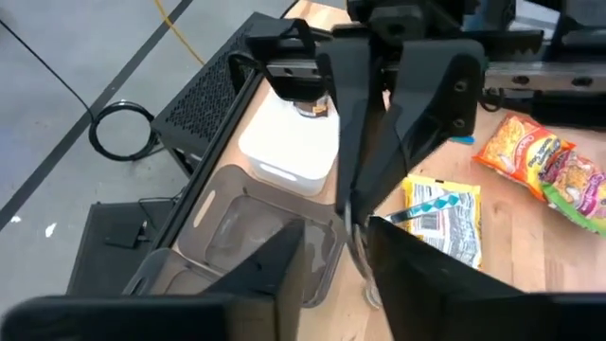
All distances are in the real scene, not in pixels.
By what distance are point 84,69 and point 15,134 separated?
0.505 metres

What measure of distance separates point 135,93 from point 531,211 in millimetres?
1852

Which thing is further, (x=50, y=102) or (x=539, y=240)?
(x=50, y=102)

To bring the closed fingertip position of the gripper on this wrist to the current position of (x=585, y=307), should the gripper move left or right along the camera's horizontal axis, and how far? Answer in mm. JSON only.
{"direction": "right", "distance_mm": 22}

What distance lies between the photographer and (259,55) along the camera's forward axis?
0.191 m

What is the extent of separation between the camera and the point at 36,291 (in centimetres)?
120.7

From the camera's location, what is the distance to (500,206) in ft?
1.623

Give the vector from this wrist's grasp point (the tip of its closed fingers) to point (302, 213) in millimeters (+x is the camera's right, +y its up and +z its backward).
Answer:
(-15, -43, -368)

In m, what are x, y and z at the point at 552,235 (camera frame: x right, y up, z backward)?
(0.386, -0.096, -0.474)

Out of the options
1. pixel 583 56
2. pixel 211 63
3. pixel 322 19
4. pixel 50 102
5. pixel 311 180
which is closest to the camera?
pixel 583 56

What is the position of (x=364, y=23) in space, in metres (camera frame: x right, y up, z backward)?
(0.029, 0.075, -0.152)

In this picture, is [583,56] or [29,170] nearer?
[583,56]

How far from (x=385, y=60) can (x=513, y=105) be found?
55.0 cm

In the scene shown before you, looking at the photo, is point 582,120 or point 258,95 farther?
point 258,95

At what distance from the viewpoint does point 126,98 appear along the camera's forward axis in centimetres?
168.0

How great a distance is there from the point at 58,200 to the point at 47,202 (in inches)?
1.74

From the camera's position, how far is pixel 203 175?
49.4 centimetres

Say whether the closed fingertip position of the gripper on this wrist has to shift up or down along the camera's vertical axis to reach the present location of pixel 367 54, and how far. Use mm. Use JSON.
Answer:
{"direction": "up", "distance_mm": 72}

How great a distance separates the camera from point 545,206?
497mm

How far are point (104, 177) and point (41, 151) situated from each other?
1.272 ft

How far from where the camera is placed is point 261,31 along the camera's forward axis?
176mm

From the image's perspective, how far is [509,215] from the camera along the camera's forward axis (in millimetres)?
488

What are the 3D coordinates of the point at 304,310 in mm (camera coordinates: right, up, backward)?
(-1, -187, -419)

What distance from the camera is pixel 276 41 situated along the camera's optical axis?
0.586ft

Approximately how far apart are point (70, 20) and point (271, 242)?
263.8 cm

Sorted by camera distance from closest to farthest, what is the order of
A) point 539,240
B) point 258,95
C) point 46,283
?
point 539,240 → point 258,95 → point 46,283

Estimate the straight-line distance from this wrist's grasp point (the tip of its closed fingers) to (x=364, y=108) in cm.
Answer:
5.6
